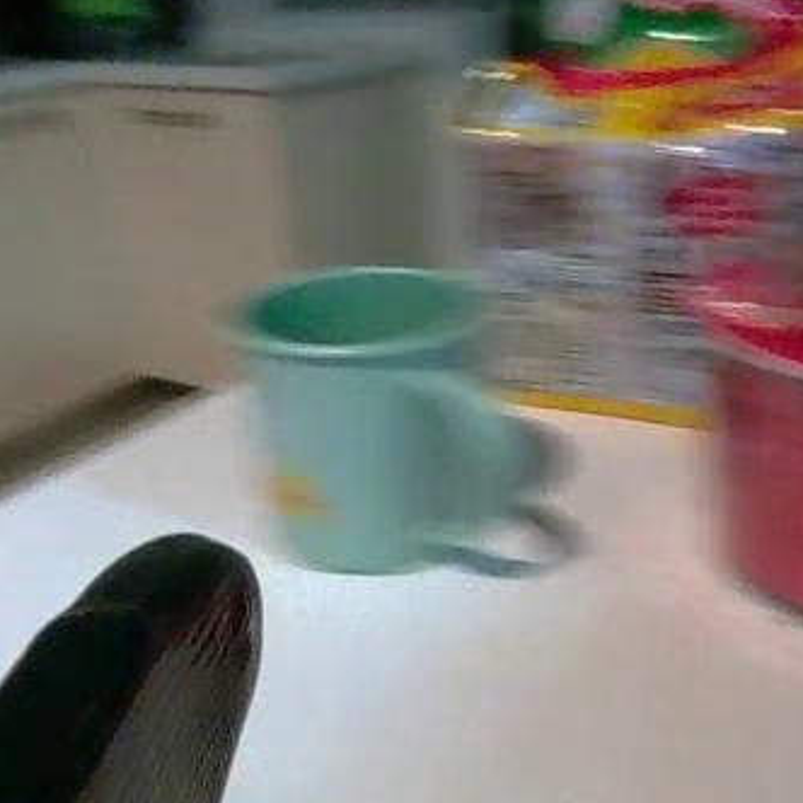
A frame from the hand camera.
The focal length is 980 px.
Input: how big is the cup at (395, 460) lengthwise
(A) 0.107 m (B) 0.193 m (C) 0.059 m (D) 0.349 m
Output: A
